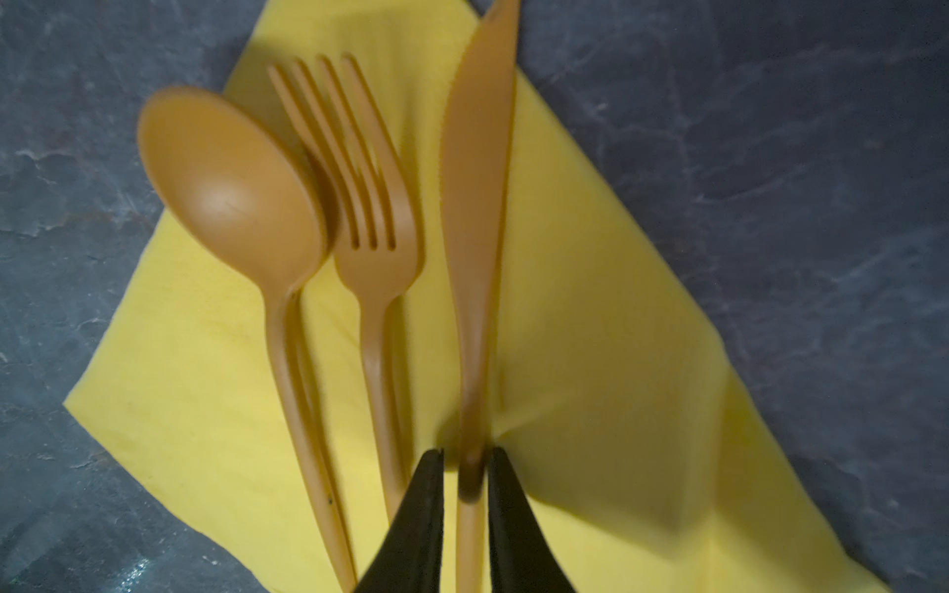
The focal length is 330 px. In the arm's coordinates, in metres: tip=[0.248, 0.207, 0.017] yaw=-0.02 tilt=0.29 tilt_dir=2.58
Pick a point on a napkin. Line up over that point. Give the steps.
Napkin: at (670, 501)
Spot straight below the gripper: (462, 473)
Error right in the image ≈ 0.054 m
Error up in the image ≈ 0.001 m
Image right, in the arm's axes = (cos(yaw), sin(yaw)) = (cos(-0.02), sin(-0.02)) = (1.000, -0.020)
Image up, in the arm's axes = (-sin(yaw), cos(yaw)) = (0.020, 1.000)
Move = error right × image right + error up × image up = 0.054 × (1.000, -0.020) + 0.001 × (0.020, 1.000) = (0.054, 0.000) m
New position = tip + move = (0.248, 0.207) + (0.054, 0.000) = (0.302, 0.207) m
Distance to move = √(0.054² + 0.000²) = 0.054 m
Lined up already (within 0.02 m)? 0.054 ≥ 0.02, so no
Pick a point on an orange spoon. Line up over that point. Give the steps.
Orange spoon: at (232, 186)
Spot straight below the gripper: (462, 473)
Error right in the image ≈ -0.049 m
Error up in the image ≈ 0.073 m
Image right, in the arm's axes = (cos(yaw), sin(yaw)) = (cos(-0.02), sin(-0.02)) = (1.000, -0.020)
Image up, in the arm's axes = (-sin(yaw), cos(yaw)) = (0.020, 1.000)
Move = error right × image right + error up × image up = -0.049 × (1.000, -0.020) + 0.073 × (0.020, 1.000) = (-0.048, 0.074) m
New position = tip + move = (0.248, 0.207) + (-0.048, 0.074) = (0.200, 0.281) m
Distance to move = √((-0.048)² + 0.074²) = 0.088 m
Lined up already (within 0.02 m)? 0.088 ≥ 0.02, so no
